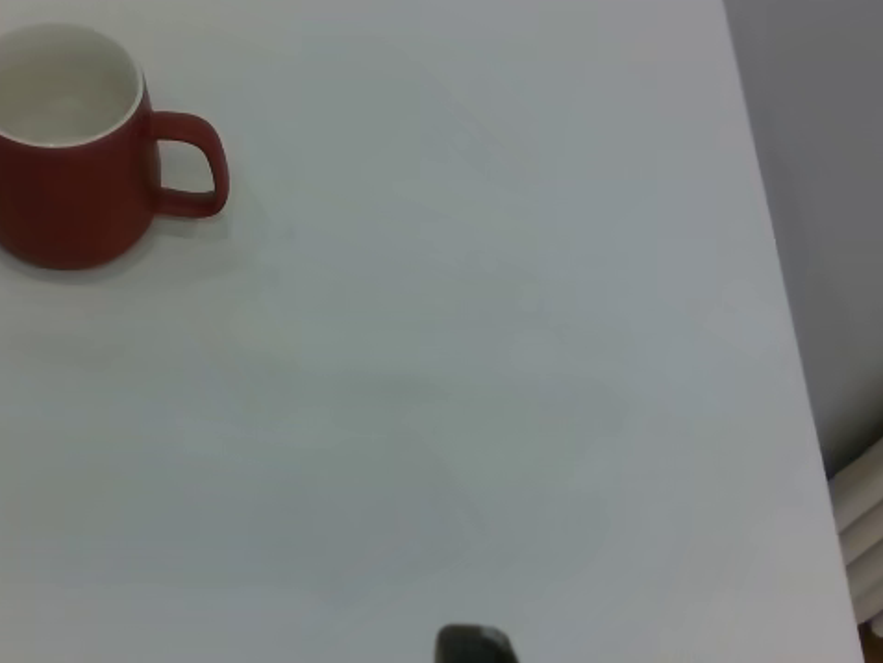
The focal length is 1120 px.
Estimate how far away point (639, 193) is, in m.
0.63
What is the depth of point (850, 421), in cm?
116.8
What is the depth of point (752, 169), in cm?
64.4
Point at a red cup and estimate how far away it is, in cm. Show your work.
Location: (62, 128)
Endpoints: (31, 27), (128, 247)
Apparent span = √((128 − 31)² + (247 − 27)²) = 240 px
Physical span ≈ 11.1 cm
Distance = focal length × physical span / apparent span = 1120 × 11.1 / 240 = 51.8 cm
